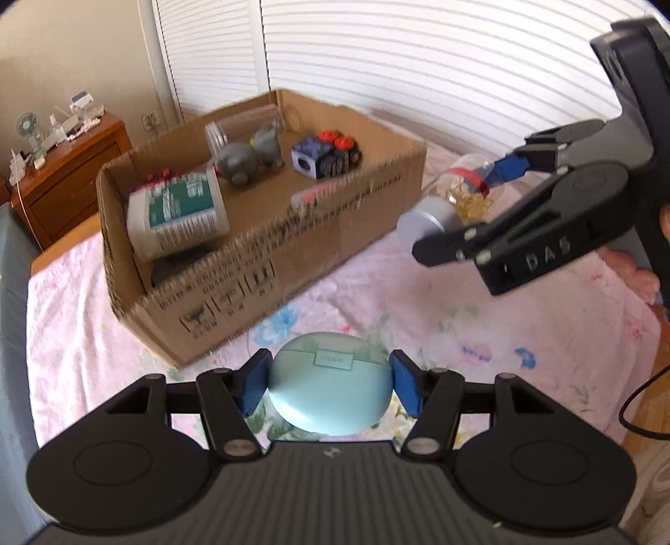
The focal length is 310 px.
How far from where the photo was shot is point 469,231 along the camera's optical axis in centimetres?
14.2

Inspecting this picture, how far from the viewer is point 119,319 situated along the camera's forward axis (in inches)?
5.53

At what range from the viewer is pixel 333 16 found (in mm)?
438

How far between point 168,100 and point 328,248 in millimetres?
1420

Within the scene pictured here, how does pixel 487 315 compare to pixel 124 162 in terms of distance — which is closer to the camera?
pixel 487 315

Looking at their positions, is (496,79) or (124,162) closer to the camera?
(124,162)

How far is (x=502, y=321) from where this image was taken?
0.715ft

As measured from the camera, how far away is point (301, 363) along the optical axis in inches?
5.30

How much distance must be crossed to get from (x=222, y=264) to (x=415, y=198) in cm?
17.3

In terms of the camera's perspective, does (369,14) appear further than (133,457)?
Yes

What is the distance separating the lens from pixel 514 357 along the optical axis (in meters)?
0.20

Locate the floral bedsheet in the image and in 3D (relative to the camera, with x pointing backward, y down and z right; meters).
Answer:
[524,319], at (-0.217, 0.031, 0.155)

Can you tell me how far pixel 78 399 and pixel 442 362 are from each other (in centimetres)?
29.3

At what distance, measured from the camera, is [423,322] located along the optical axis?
0.729 feet

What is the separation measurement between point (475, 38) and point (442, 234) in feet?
1.32

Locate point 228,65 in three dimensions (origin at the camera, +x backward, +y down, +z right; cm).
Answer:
(-75.1, -65.7, -31.5)

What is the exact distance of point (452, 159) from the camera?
349 mm

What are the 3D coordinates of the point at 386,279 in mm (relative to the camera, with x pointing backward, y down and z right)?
(-247, -1, 43)

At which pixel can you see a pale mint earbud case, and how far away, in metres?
[331,394], 0.127 metres
